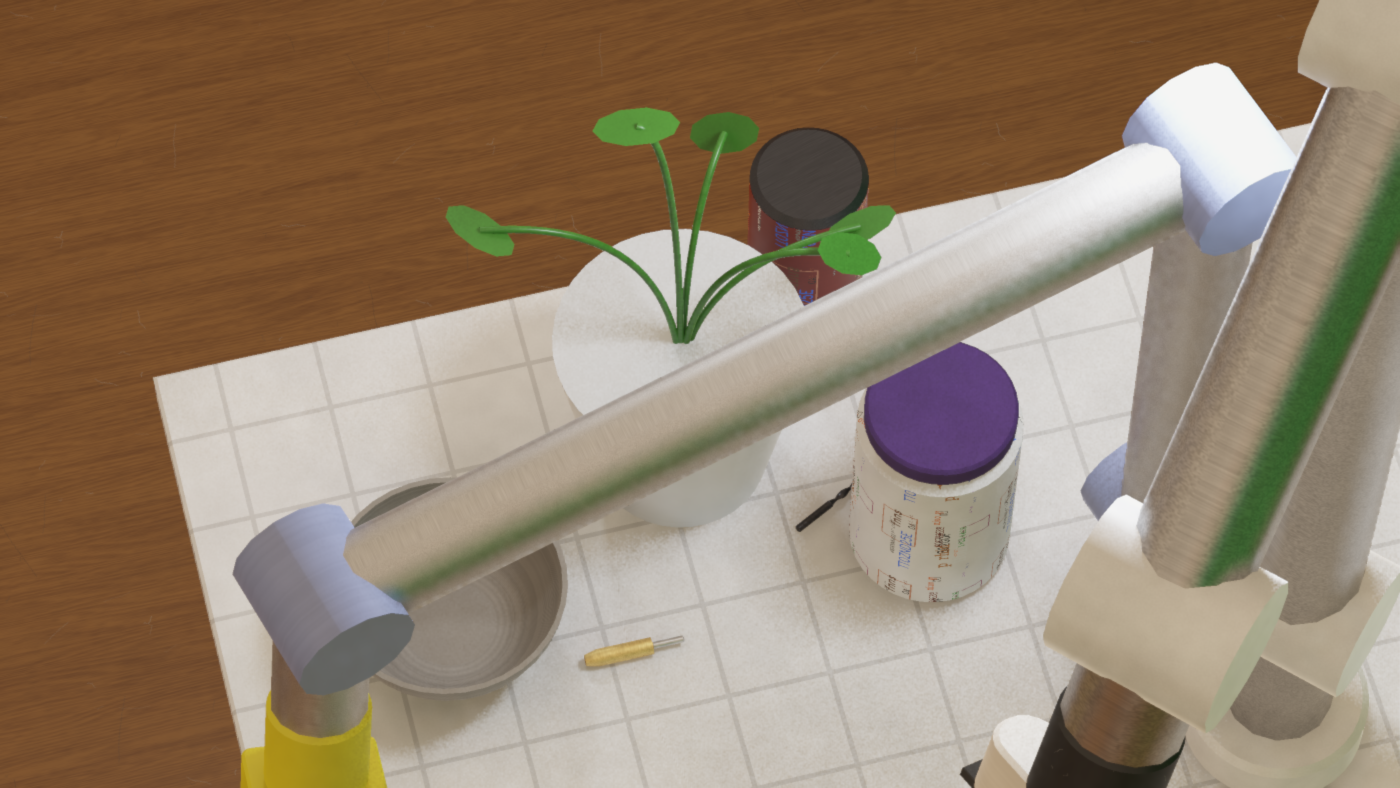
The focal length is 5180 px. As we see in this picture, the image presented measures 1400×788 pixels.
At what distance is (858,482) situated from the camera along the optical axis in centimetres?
280.3

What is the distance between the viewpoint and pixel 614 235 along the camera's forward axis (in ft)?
13.075

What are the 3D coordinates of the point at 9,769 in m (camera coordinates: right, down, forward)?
(-0.502, 0.273, 3.765)

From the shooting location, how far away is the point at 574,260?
3974 millimetres

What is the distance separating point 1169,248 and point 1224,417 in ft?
0.832

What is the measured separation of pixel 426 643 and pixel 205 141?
124.3 cm

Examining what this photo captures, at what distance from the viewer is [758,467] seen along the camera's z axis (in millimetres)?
2848

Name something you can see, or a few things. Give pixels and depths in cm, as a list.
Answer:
- plug (627, 651): 284.2 cm

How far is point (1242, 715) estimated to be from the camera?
278.6cm

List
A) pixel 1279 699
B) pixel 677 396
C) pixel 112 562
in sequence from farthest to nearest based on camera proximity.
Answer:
pixel 112 562 > pixel 1279 699 > pixel 677 396

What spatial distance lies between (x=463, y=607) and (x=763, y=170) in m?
0.292

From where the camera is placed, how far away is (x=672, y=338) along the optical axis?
2797 millimetres

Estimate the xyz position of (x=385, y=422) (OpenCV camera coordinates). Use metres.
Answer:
(-0.177, 0.016, 2.920)

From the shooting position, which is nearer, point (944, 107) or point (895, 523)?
point (895, 523)

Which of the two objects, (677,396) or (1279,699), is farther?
(1279,699)

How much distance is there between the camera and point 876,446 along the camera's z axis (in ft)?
9.022

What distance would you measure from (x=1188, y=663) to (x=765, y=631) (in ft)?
2.068

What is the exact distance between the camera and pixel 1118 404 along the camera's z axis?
9.608 feet
